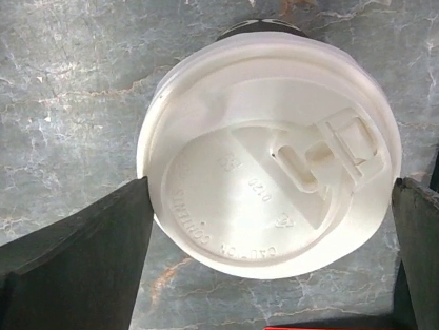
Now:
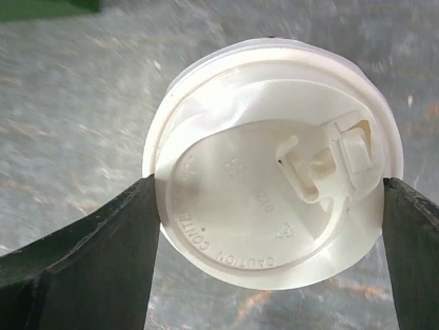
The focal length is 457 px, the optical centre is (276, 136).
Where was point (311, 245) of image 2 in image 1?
moved
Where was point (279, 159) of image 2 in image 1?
moved
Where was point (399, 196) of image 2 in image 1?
on the gripper
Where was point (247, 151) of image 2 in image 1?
moved
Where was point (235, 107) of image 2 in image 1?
moved
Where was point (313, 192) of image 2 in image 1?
moved
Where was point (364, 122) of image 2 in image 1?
moved
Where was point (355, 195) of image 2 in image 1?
moved
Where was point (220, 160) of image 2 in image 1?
moved
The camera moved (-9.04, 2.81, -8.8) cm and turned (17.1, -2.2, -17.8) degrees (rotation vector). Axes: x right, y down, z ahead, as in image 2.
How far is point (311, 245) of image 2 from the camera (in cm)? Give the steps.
In image 1: it moved, so can't triangulate
Estimated depth ≈ 15.5 cm
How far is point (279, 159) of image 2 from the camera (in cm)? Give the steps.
In image 1: it moved, so can't triangulate
Estimated depth ≈ 14.2 cm
